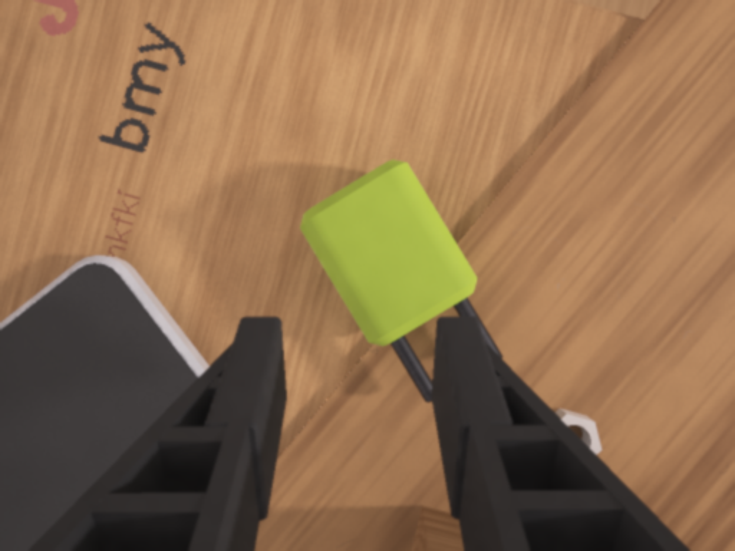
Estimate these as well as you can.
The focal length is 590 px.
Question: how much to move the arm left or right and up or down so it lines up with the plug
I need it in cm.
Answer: Right by 0.8cm, up by 0.6cm.

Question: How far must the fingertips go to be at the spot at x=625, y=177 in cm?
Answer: 9.3cm.

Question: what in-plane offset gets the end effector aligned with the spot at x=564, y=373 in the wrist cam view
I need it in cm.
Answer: Right by 5.6cm, down by 2.8cm.

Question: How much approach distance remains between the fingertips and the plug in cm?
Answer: 3.3cm.

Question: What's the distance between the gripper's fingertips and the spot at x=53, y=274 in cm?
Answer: 10.1cm.

